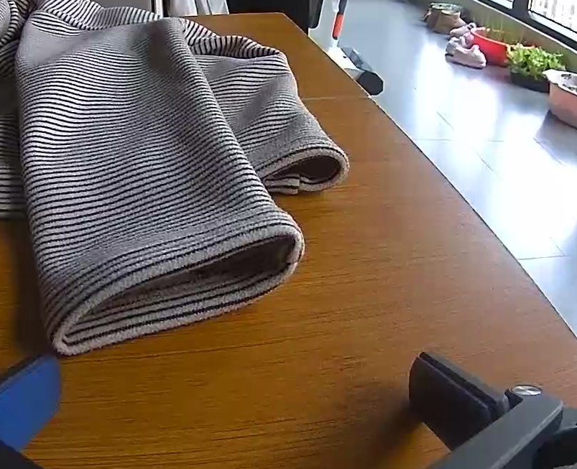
- Quick one: depth of the surface at (442, 348)?
A: 169 mm
B: 23 mm
C: 87 mm
D: 44 mm
- A
- Pick the farther one: the surface at (266, 119) or the surface at (493, 207).
A: the surface at (266, 119)
B: the surface at (493, 207)
- B
- Estimate how far from the lens the surface at (483, 208) is.
A: 3641 mm
B: 2165 mm
C: 1287 mm
- C
